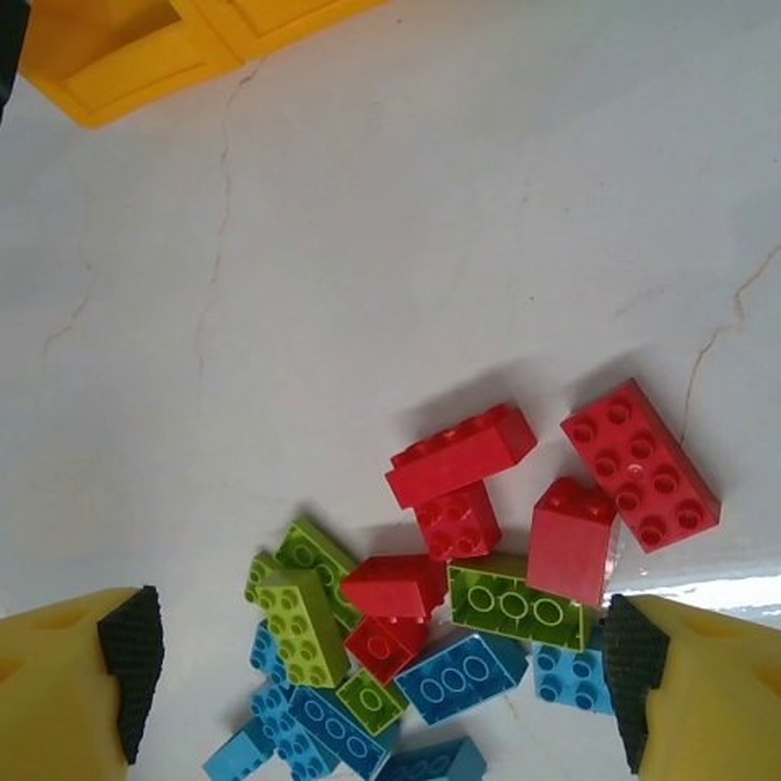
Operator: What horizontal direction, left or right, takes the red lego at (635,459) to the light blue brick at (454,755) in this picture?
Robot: Left
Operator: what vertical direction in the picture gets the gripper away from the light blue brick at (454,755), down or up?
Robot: Up
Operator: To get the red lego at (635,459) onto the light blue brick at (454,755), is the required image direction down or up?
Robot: Down
